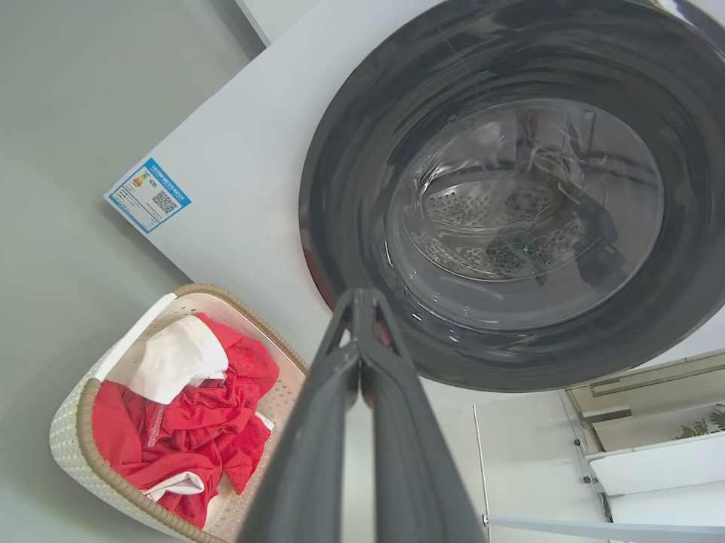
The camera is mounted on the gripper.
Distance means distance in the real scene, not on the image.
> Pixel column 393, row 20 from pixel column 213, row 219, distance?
32.8 cm
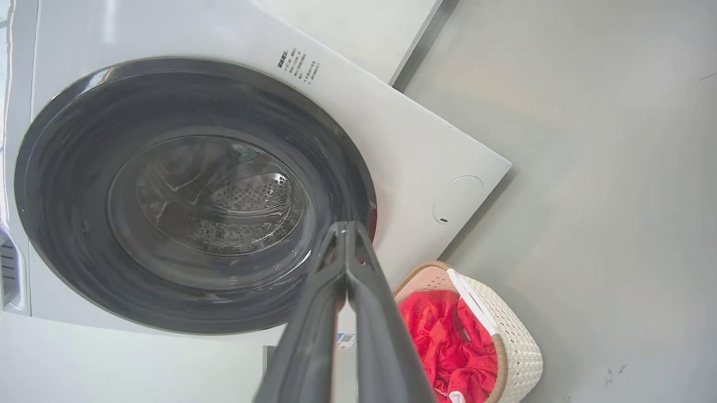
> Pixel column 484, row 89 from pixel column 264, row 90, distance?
62.7 cm
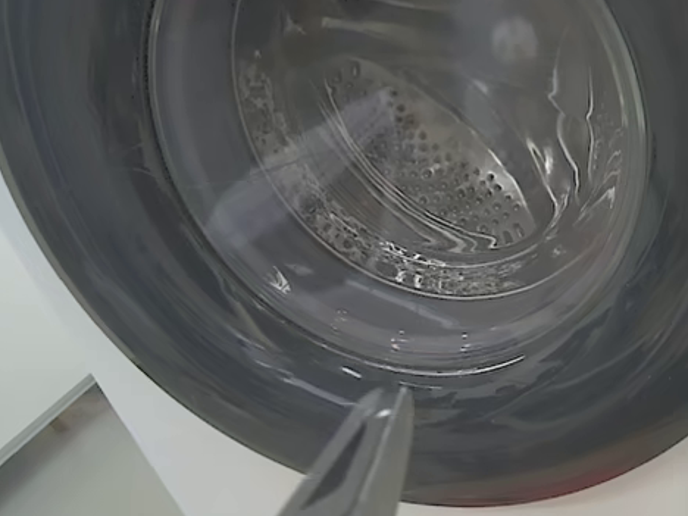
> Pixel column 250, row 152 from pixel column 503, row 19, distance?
19.3 cm
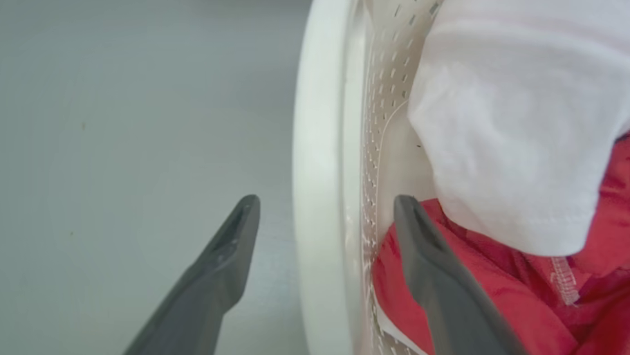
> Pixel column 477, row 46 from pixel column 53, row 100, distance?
35.0 cm
